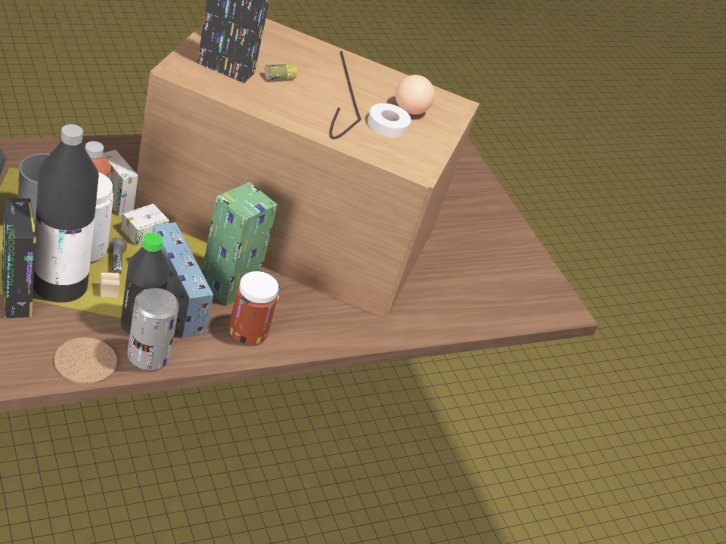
What's the z-distance of the box at pixel column 185, row 282 from the camera, in metres? No need to be exact. Format: JSON

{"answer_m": 1.7}

Estimate depth: the battery at pixel column 280, row 72. Report lengths in metres. No need to be exact. Format: JSON

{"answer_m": 1.8}

Distance between the bottle at pixel column 65, row 219 and the box at pixel column 185, row 282 please
Report lengths in metres. No need to be exact. Format: JSON

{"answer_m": 0.2}

What's the depth of the surface at column 169, row 177 in this frame, in metres? No need to be exact. Format: JSON

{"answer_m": 1.9}

camera-to-surface at column 597, row 30 minus camera-to-bottle at pixel column 65, row 219, in metres? No need to be exact. Format: JSON

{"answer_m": 3.2}

Give me the depth of the surface at column 85, row 232. Report lengths in metres. No need to be exact. Format: JSON

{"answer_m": 1.7}

